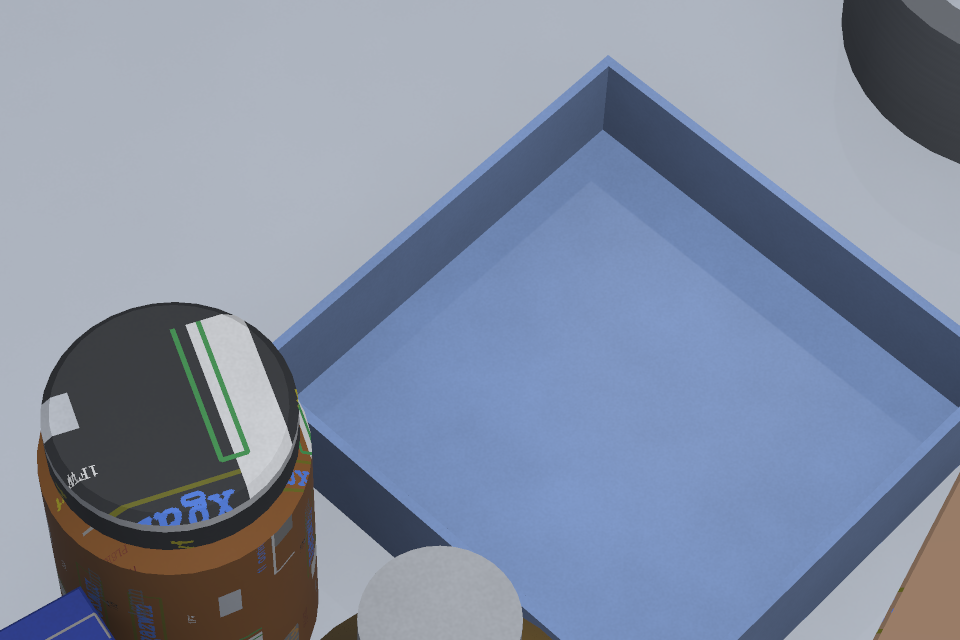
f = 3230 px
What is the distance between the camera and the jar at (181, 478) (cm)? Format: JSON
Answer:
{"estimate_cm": 68.6}
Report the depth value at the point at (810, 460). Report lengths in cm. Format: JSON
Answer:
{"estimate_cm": 80.1}
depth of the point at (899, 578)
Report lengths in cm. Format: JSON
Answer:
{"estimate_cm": 78.8}
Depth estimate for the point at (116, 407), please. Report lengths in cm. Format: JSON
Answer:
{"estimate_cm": 69.5}
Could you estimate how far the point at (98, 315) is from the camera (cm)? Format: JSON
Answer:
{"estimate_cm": 82.2}
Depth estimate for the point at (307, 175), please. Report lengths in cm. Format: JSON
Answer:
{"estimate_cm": 84.6}
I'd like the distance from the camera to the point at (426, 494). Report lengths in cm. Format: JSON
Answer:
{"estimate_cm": 79.4}
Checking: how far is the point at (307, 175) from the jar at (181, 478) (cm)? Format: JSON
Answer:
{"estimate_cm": 17.6}
